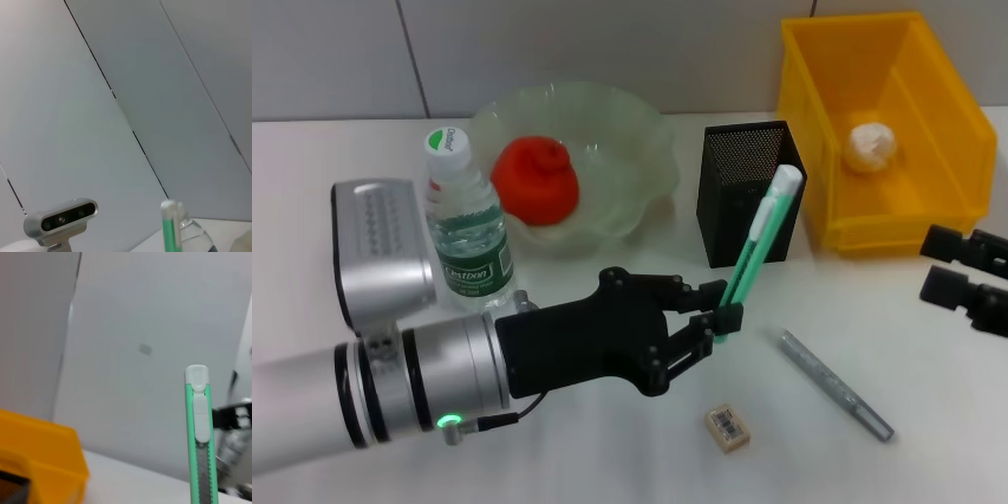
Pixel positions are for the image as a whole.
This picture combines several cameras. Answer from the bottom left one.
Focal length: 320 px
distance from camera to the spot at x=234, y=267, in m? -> 0.691m
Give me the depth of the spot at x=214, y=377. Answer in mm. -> 712mm
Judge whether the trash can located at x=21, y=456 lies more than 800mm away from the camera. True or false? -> false
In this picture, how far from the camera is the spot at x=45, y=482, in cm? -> 45.9cm
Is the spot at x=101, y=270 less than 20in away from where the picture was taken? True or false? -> false
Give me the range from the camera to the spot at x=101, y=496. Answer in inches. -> 21.2in
